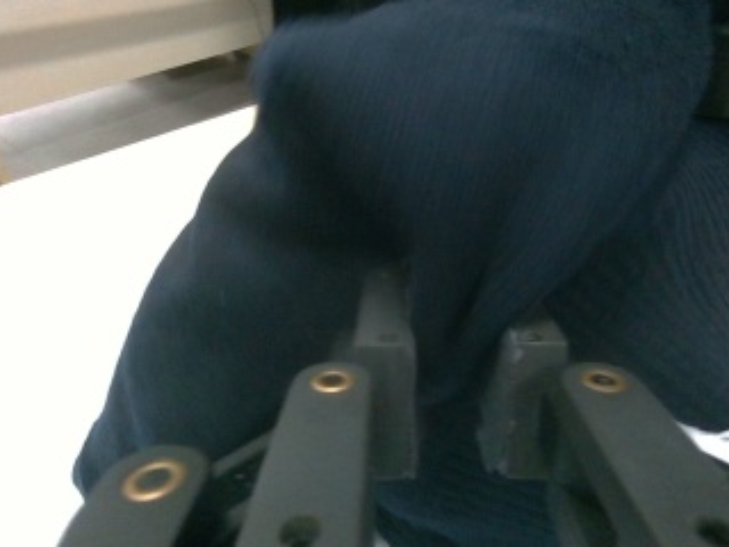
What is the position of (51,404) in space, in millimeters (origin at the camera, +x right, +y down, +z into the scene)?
(-133, 56, 216)

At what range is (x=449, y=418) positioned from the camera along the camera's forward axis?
9.6 cm

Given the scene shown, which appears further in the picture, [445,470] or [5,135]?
[5,135]

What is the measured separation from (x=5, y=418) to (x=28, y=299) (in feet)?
0.232

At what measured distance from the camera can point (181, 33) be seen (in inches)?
57.86

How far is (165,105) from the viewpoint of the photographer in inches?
71.77

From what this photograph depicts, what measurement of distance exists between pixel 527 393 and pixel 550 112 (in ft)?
0.187

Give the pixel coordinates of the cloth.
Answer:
(456, 185)

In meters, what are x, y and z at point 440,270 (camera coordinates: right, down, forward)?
(0.014, -0.001, 0.087)

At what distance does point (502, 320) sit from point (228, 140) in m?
0.387

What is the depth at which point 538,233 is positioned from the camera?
8.8 centimetres

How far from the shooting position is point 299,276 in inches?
4.08

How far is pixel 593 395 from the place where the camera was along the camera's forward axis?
67 millimetres

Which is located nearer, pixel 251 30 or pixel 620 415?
pixel 620 415

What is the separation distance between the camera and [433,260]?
0.088 metres

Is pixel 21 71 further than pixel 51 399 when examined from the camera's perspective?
Yes

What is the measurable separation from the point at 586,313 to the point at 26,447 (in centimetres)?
21.5

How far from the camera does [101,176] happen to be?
0.376 m
